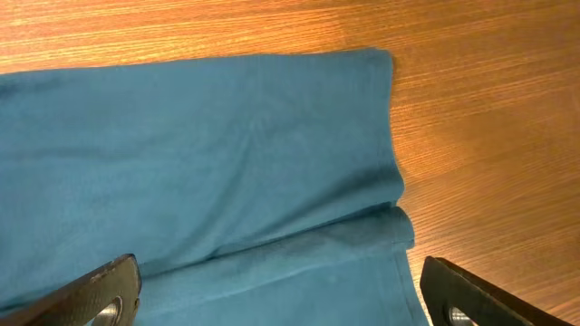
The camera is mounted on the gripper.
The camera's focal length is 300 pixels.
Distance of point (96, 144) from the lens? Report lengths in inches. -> Estimated at 10.2 inches.
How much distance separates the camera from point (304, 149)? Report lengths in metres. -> It's about 0.286 metres away.
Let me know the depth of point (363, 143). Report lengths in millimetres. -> Maybe 295 millimetres.
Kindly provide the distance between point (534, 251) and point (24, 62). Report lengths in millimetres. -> That's roughly 535 millimetres.
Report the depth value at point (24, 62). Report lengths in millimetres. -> Around 258 millimetres.
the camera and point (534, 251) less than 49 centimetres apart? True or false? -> True
